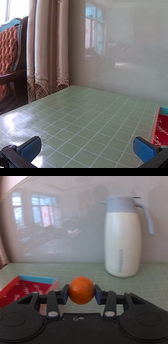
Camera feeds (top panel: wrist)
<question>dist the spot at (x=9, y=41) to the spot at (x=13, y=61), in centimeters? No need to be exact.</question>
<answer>roughly 15 centimeters</answer>
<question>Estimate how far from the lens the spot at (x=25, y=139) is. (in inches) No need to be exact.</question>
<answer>roughly 11 inches</answer>
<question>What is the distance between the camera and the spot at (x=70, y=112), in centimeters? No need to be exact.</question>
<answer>roughly 41 centimeters</answer>
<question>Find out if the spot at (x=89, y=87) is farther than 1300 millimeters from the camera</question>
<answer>nope</answer>
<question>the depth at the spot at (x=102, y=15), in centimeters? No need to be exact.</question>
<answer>roughly 60 centimeters</answer>
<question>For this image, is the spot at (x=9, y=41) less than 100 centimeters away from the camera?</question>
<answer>yep</answer>
